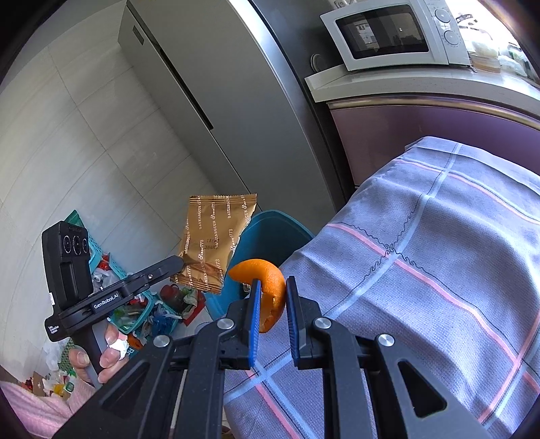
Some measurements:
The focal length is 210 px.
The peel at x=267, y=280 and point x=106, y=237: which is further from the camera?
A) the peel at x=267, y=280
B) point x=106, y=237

B) point x=106, y=237

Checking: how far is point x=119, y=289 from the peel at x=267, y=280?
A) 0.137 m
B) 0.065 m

A) 0.137 m

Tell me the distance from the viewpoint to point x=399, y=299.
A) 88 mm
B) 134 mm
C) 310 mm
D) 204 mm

B) 134 mm

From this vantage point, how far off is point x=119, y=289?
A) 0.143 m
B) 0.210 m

A) 0.143 m

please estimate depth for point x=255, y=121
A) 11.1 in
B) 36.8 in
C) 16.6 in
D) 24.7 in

D) 24.7 in

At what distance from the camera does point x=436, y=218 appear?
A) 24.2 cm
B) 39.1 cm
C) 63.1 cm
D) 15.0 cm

D) 15.0 cm

